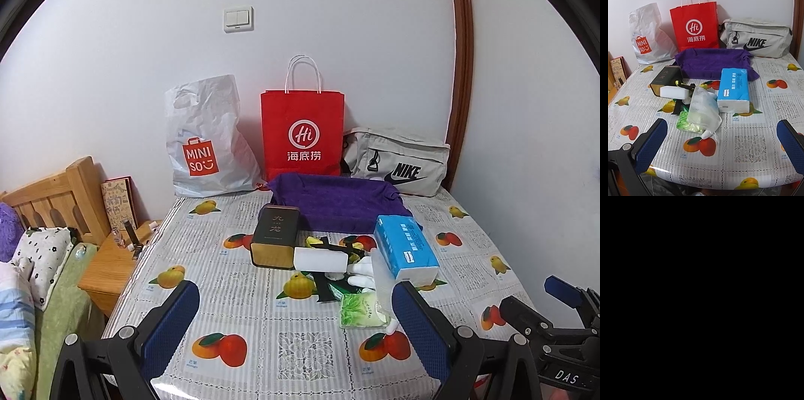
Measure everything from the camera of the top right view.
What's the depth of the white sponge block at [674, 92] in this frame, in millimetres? About 360 millimetres.
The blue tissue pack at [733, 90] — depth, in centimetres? About 36.3 centimetres.
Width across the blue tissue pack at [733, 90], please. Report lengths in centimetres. About 8.6 centimetres.
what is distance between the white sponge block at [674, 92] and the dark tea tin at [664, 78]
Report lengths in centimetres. About 10.2 centimetres.
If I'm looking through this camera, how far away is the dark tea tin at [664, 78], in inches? About 16.7 inches.
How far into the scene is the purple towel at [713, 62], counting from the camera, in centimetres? About 60.6 centimetres.
